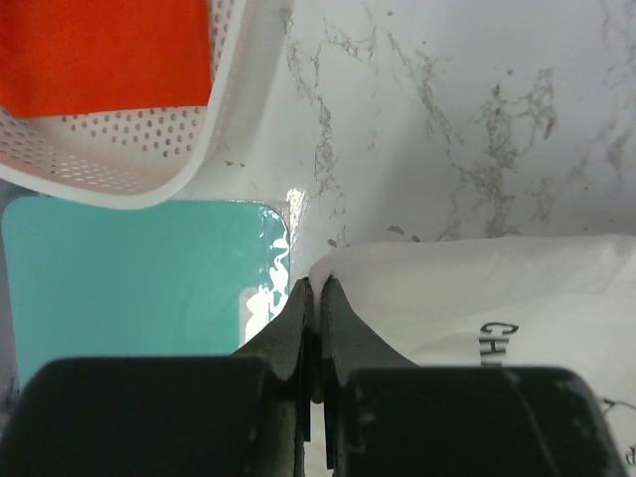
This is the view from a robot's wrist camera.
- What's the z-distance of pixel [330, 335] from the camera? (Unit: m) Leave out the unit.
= 0.091
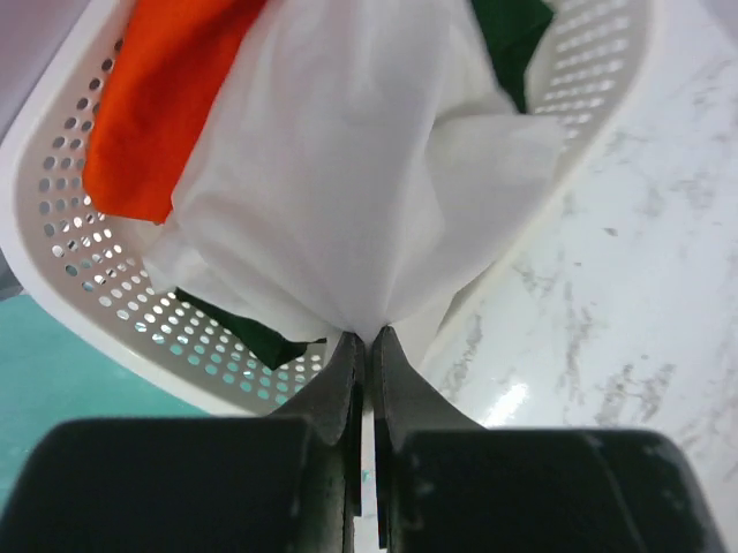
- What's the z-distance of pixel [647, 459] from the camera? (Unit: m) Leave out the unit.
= 0.031
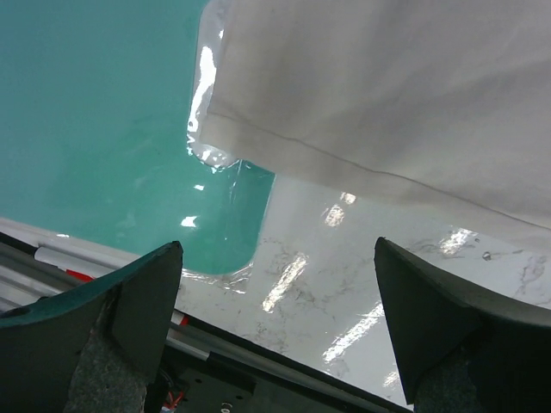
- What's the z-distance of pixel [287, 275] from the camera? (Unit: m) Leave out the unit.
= 0.228
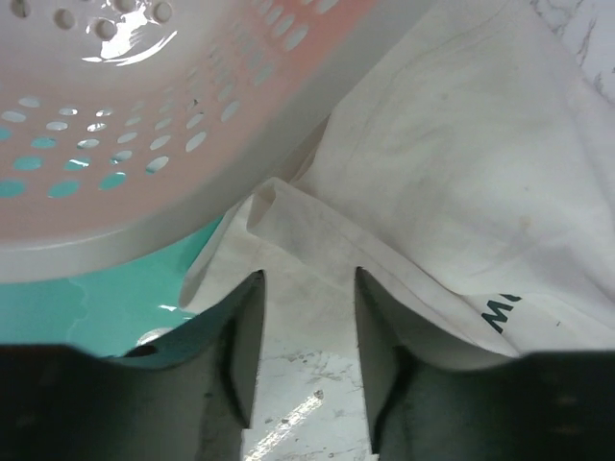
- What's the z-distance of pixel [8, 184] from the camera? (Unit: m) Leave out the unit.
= 0.089
